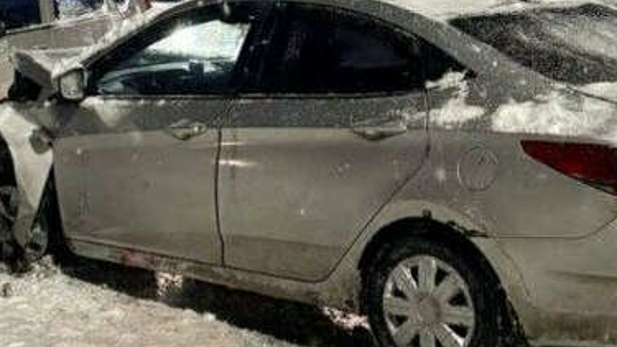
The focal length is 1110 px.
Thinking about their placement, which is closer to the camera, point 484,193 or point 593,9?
point 484,193

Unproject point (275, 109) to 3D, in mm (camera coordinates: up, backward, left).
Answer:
(278, -4817, 143)

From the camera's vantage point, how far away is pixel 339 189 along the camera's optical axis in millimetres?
4619

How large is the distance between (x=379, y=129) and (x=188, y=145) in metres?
0.98

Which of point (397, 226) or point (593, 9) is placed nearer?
point (397, 226)

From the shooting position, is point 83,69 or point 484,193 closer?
point 484,193

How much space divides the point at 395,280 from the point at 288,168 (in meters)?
0.65

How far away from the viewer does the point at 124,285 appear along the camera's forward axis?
5.74 m

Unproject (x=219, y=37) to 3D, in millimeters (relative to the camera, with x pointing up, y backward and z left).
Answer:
(642, -5189, 417)

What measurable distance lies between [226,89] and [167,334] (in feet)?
3.75

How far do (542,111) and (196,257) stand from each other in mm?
1742

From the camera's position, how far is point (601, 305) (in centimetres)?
418

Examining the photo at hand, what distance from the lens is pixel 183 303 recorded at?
553cm

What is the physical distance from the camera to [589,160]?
4.11 meters

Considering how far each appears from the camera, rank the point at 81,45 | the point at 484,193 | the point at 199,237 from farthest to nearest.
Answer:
1. the point at 81,45
2. the point at 199,237
3. the point at 484,193

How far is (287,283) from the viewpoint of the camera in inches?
192

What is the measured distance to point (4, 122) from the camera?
5717mm

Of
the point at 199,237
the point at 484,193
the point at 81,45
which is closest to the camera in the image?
the point at 484,193

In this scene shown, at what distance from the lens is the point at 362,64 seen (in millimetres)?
4723

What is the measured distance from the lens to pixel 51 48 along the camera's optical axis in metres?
7.90

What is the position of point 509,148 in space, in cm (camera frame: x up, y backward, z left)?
(10, -425, -74)

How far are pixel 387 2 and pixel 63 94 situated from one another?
1746mm

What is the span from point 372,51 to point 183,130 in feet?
3.15
